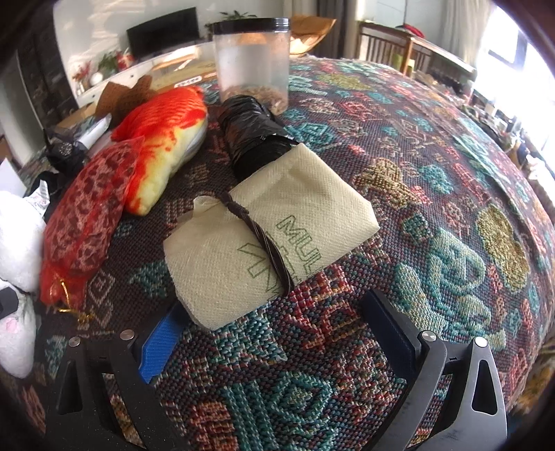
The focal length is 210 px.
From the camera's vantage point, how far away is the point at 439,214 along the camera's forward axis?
0.468 ft

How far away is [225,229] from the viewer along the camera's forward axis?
99mm

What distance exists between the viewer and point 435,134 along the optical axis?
220 mm

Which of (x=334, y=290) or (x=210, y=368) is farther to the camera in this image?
(x=334, y=290)

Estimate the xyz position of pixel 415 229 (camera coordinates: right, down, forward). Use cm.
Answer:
(10.3, 0.0, 13.3)

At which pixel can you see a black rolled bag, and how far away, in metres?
[253,135], 0.134 metres

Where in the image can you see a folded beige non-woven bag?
[318,196]

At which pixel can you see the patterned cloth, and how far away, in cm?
(434, 194), 15.7 cm

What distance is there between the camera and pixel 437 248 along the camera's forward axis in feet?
0.401

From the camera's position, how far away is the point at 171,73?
1.109ft

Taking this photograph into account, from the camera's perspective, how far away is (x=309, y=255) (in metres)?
0.093

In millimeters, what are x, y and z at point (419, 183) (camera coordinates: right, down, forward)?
(137, -44, 165)

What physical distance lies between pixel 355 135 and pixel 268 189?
145mm

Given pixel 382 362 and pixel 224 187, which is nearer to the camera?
pixel 382 362

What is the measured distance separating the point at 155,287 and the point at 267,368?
82mm

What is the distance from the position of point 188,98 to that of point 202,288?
18.8 cm

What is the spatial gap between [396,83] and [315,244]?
19.32 inches

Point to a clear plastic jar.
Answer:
(252, 59)

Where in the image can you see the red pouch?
(83, 215)

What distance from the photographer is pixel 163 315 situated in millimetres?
83

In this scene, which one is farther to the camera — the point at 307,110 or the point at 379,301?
the point at 307,110

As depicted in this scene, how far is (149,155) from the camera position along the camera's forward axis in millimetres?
138
